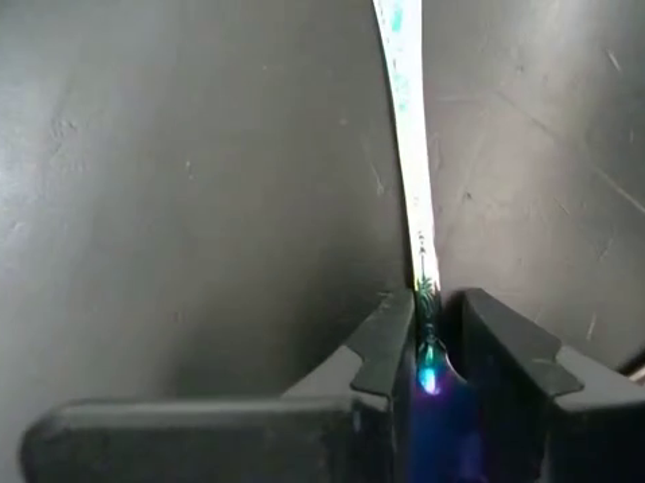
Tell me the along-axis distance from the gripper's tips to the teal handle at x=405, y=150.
The teal handle at x=405, y=150 is 1.3 centimetres ahead.

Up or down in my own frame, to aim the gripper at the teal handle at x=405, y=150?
Shift up.

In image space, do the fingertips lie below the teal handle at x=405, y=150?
Yes.

